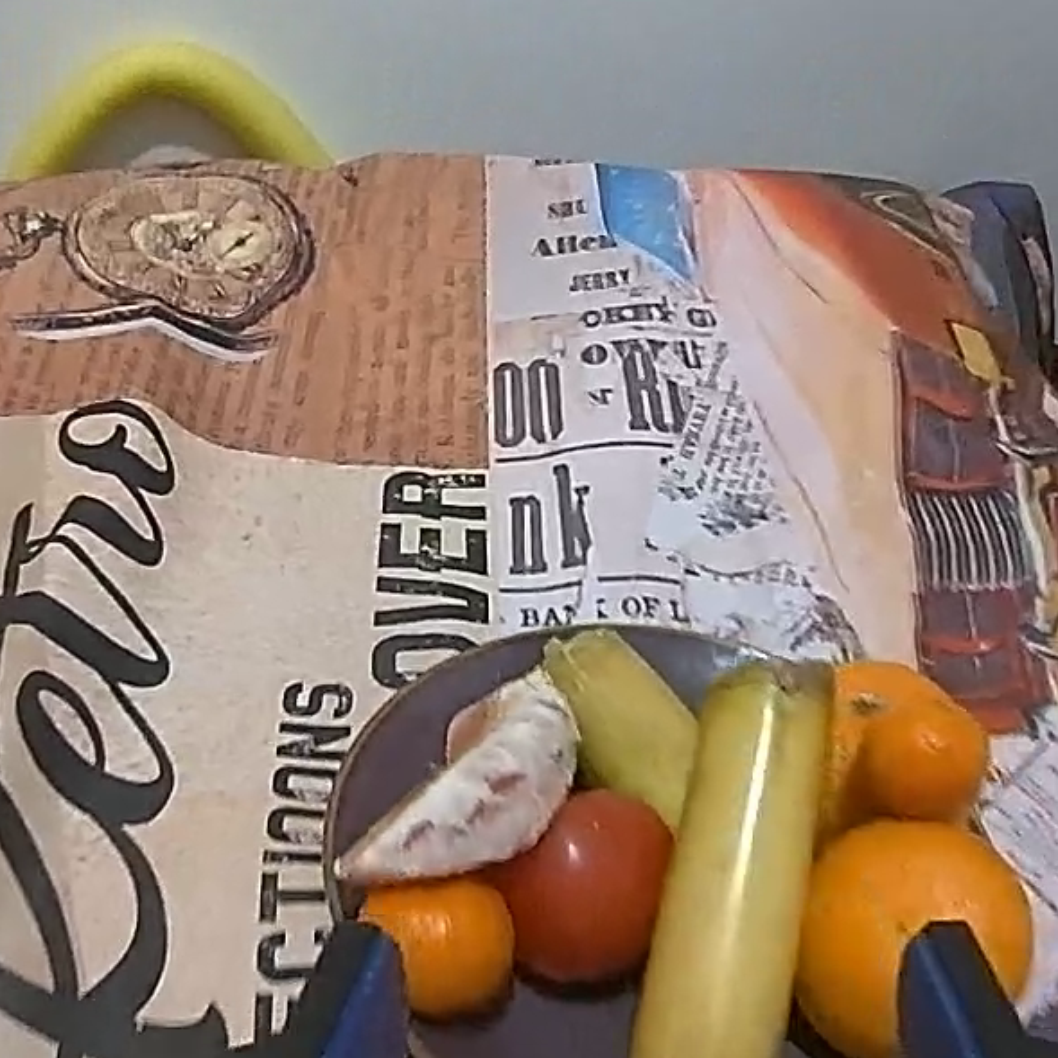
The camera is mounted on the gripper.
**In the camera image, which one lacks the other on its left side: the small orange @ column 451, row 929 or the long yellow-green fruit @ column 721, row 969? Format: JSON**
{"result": "the small orange"}

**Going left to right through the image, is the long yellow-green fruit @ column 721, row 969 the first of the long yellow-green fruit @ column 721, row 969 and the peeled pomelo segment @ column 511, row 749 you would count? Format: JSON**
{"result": "no"}

